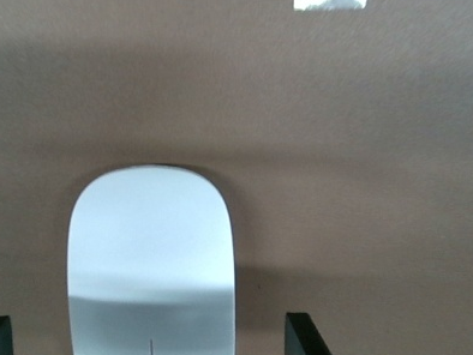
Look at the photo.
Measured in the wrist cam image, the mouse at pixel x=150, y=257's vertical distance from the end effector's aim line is 24 mm up.
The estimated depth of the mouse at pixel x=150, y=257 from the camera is 164 mm.
